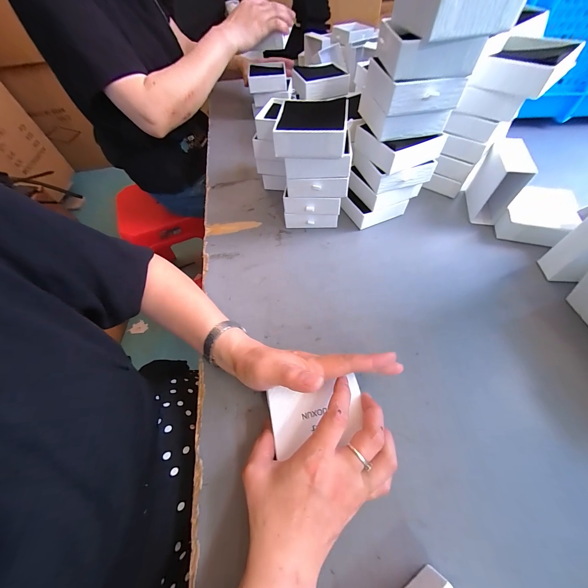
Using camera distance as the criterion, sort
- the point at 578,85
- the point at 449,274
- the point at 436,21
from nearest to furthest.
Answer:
1. the point at 436,21
2. the point at 449,274
3. the point at 578,85

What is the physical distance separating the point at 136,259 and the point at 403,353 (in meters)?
0.337

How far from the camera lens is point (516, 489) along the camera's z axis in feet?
0.765

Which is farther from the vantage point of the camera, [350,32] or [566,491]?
[350,32]

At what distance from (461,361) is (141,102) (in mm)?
659

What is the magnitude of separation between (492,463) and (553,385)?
12.1 centimetres

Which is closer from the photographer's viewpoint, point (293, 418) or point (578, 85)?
point (293, 418)

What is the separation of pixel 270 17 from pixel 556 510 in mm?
843

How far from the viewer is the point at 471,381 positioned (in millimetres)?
287

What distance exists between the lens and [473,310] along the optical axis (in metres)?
0.324

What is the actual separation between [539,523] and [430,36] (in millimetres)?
455

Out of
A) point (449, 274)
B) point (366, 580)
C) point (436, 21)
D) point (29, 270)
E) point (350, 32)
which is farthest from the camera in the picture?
point (350, 32)

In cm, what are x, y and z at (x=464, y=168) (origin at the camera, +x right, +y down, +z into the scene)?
(28.4, -20.9, 41.2)

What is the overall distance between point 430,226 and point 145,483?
514 millimetres

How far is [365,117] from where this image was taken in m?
0.363

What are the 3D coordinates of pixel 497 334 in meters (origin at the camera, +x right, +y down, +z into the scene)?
(0.251, 0.050, 0.306)

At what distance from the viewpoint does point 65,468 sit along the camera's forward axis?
160mm

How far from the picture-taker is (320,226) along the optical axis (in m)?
0.425

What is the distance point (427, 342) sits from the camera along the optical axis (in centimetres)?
31.2

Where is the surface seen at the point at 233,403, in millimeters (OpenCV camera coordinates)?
(-70, 125, 284)

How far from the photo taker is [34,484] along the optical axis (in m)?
0.144

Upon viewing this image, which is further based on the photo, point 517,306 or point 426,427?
point 517,306

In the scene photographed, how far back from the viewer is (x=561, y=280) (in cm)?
34.5
